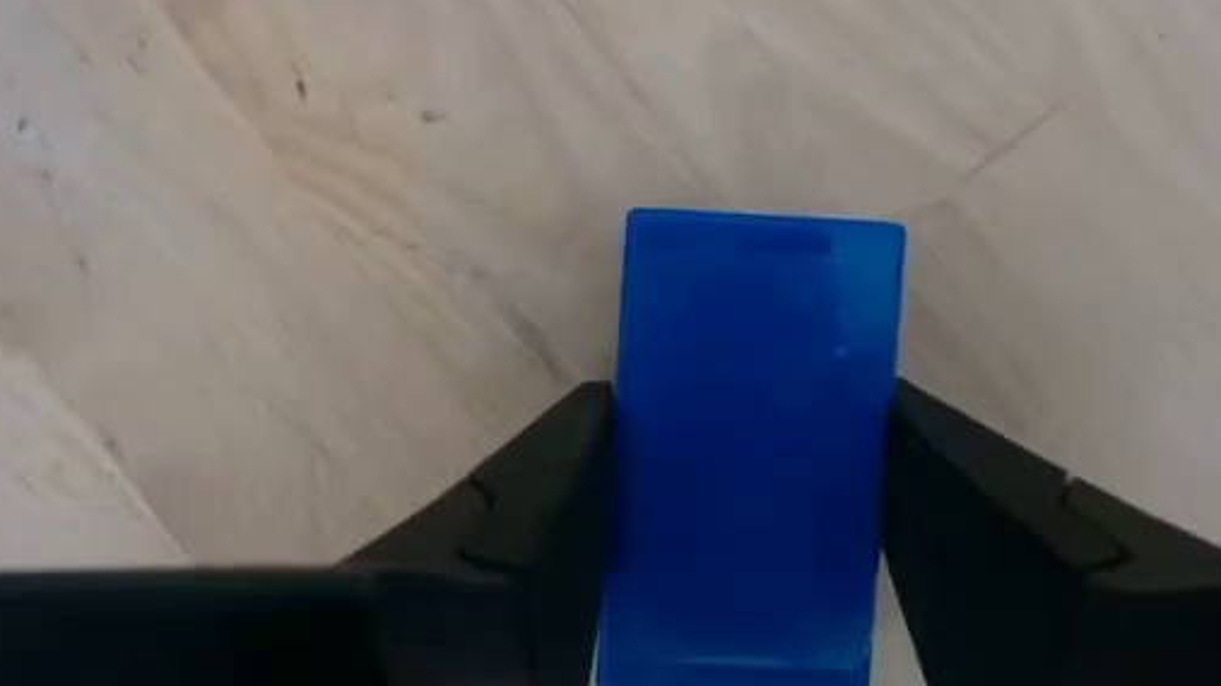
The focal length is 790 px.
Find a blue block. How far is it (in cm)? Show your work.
Pixel: (762, 294)
Edge pixels: (616, 450), (883, 467)
Span in pixels = √((883 - 616)² + (467 - 450)²) = 268 px
Physical span ≈ 3.2 cm
Distance = focal length × physical span / span in pixels = 790 × 3.2 / 268 = 9.4 cm
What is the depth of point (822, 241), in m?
0.09
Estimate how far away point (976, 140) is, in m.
0.11
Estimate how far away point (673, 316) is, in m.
0.09
